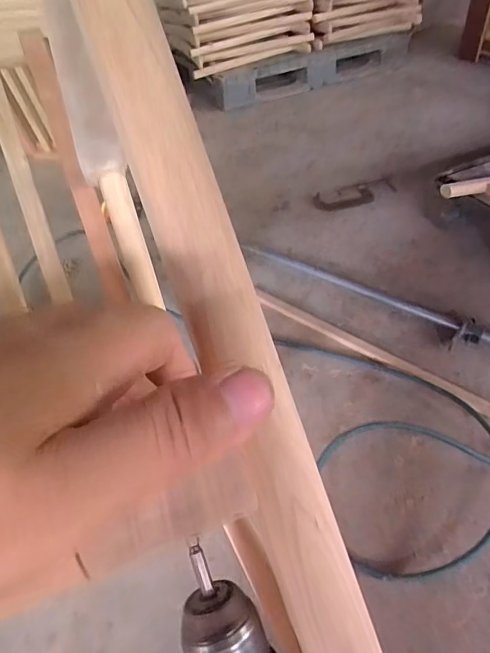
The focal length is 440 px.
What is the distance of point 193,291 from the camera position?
19.8 centimetres

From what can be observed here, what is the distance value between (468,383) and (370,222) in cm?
65.5

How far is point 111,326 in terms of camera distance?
0.139 metres

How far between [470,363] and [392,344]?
181mm

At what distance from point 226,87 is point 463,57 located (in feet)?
3.969

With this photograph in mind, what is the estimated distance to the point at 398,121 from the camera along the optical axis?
6.120 feet

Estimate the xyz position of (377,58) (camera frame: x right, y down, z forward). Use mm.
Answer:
(661, -1342, 2198)

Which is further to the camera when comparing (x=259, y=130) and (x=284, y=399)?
(x=259, y=130)

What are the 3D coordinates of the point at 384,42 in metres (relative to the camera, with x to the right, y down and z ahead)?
(0.692, -1.411, 2.182)

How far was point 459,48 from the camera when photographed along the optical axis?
86.09 inches

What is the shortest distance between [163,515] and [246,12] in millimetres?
2266

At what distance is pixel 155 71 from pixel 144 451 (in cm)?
17.2

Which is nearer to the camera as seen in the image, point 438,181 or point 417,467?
point 417,467

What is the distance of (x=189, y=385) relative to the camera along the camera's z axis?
12.2cm

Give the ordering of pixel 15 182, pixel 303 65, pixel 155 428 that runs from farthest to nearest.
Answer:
pixel 303 65
pixel 15 182
pixel 155 428

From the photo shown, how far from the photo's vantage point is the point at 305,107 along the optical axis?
2.088 metres

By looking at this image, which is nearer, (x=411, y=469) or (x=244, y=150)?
(x=411, y=469)

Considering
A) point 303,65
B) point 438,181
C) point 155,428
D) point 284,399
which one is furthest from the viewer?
point 303,65

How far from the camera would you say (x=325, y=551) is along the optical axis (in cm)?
19.8

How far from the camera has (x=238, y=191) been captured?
155.3 centimetres

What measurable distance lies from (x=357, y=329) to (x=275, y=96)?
4.938 ft

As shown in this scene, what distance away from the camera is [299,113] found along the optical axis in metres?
2.055

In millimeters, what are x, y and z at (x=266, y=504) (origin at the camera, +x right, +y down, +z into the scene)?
(10, 80, 196)
